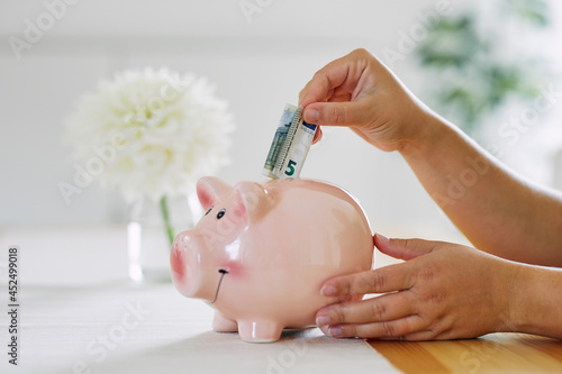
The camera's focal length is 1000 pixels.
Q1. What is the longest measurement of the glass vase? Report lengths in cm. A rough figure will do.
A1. 13 centimeters.

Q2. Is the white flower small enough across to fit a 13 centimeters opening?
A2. No.

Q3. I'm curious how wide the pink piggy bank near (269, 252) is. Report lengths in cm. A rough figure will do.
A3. 16 centimeters.

